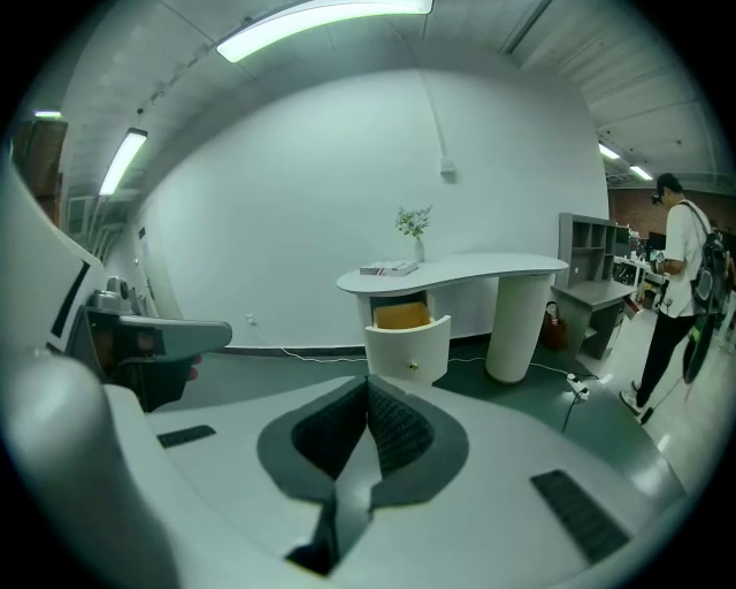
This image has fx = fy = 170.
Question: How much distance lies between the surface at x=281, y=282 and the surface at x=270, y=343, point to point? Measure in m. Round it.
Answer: 0.6 m

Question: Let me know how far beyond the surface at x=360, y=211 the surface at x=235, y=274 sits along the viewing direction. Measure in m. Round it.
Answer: 0.2 m

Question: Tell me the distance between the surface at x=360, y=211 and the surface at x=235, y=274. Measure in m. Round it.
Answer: 1.2 m

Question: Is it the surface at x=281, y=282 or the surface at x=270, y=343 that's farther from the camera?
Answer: the surface at x=270, y=343

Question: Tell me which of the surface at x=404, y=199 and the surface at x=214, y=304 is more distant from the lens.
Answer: the surface at x=214, y=304

